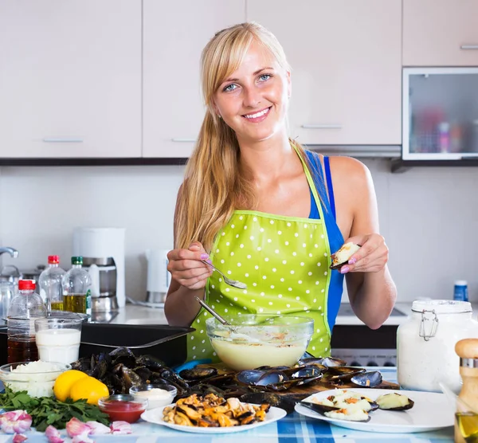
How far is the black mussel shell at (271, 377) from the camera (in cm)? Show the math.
Opposite edges: (255, 384), (288, 377)
True size ≈ 5.8 cm
Apparent size = √((288 − 255)² + (384 − 377)²) = 34 px
Focal length ≈ 660 px
Depth = focal length × true size ÷ apparent size = 660 × 5.8 ÷ 34 = 112.6 cm
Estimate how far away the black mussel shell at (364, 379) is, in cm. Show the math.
Opposite edges: (350, 379), (382, 379)
True size ≈ 5.6 cm
Apparent size = 382 − 350 = 32 px
Depth = focal length × true size ÷ apparent size = 660 × 5.6 ÷ 32 = 115.5 cm
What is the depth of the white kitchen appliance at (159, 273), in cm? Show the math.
Opposite edges: (158, 249), (158, 303)
True size ≈ 24.8 cm
Apparent size = 303 − 249 = 54 px
Depth = focal length × true size ÷ apparent size = 660 × 24.8 ÷ 54 = 303.1 cm
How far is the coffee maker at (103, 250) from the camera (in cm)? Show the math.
Opposite edges: (117, 227), (118, 308)
True size ≈ 36.4 cm
Apparent size = √((118 − 117)² + (308 − 227)²) = 81 px
Depth = focal length × true size ÷ apparent size = 660 × 36.4 ÷ 81 = 296.6 cm
